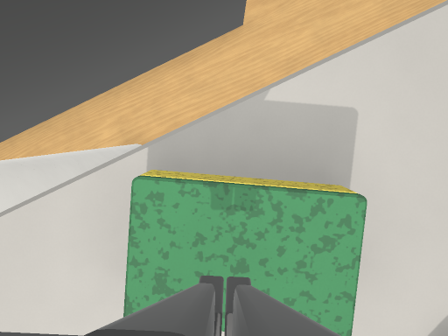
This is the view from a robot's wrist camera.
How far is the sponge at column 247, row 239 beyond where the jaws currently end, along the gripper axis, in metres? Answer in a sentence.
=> The sponge at column 247, row 239 lies ahead of the gripper tips, along the gripper axis, by 0.027 metres.
